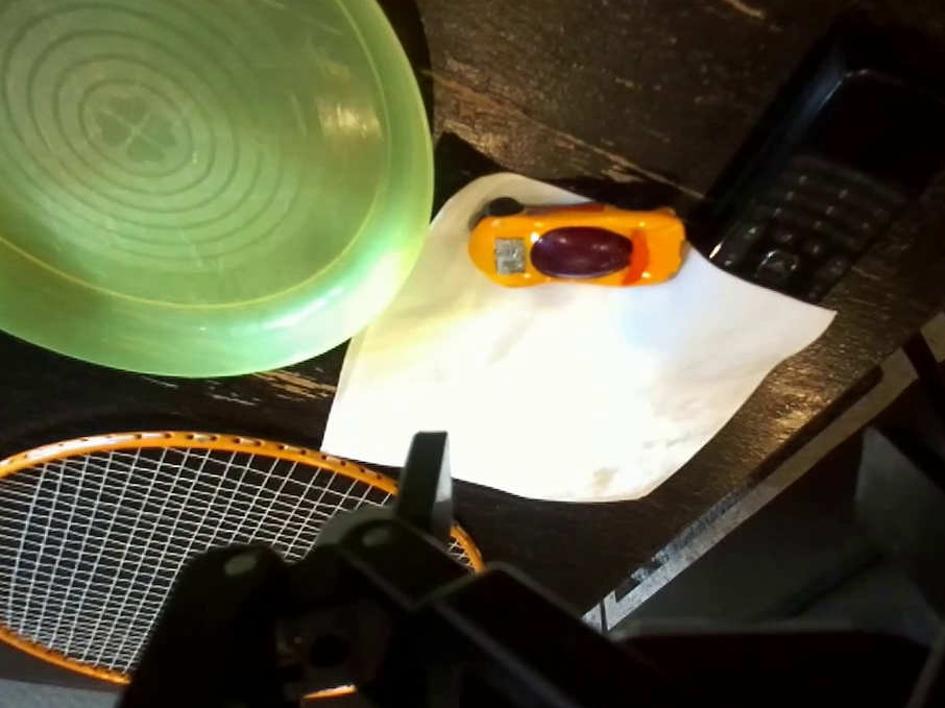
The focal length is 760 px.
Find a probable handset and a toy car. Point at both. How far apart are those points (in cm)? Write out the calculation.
Probable handset: at (833, 179), depth ≈ 24.2 cm
Toy car: at (579, 246), depth ≈ 26.2 cm
Gap in the image plane ≈ 8.1 cm
Depth gap = 26.2 - 24.2 = 2.0 cm
Distance = √(gap in the image plane² + depth gap²) = √(8.1² + 2.0²) = 8.3 cm
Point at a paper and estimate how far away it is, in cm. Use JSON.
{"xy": [560, 404], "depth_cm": 32.6}
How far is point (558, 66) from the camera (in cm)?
23.4
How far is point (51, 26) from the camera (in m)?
0.22
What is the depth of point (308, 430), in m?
0.35
